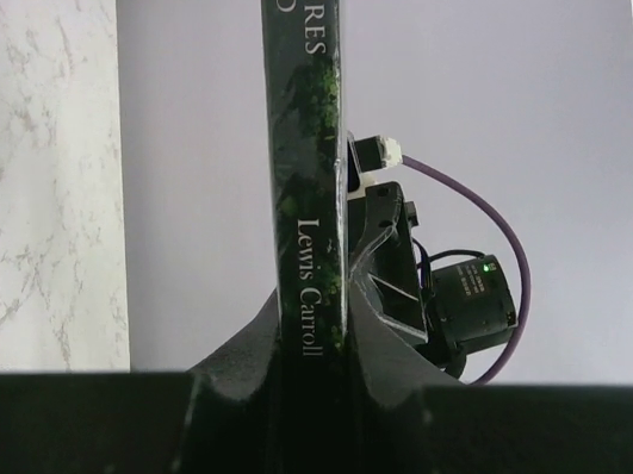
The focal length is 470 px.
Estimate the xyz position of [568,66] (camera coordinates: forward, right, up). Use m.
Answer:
(0.830, 0.456, 0.310)

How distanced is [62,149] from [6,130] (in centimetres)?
10.8

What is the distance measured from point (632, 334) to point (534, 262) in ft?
0.726

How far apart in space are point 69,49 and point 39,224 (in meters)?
0.262

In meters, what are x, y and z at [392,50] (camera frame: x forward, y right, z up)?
(0.832, 0.137, 0.335)

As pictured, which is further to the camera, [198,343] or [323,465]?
[198,343]

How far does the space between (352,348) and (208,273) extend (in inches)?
30.17

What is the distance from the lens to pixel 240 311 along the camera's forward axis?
2.735 feet

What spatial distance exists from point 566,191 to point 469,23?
1.151 ft

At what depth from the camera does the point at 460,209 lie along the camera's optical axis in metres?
0.822

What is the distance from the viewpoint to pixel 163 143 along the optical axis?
833mm

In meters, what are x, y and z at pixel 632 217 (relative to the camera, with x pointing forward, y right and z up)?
(0.828, 0.572, 0.035)

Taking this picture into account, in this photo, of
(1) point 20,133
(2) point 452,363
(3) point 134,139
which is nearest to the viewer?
(2) point 452,363

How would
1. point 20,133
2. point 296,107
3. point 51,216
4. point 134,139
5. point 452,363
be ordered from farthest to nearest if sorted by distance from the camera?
point 134,139 > point 51,216 > point 20,133 > point 452,363 > point 296,107

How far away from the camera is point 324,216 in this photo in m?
0.090

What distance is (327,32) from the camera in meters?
0.081

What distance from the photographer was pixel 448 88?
2.724 ft

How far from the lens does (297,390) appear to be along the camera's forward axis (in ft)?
0.318

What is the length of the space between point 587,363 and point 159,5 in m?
1.005

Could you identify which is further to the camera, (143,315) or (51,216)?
(143,315)

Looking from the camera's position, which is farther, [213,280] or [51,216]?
[213,280]

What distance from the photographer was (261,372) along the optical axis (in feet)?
0.266

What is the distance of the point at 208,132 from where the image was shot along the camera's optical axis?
0.834 meters
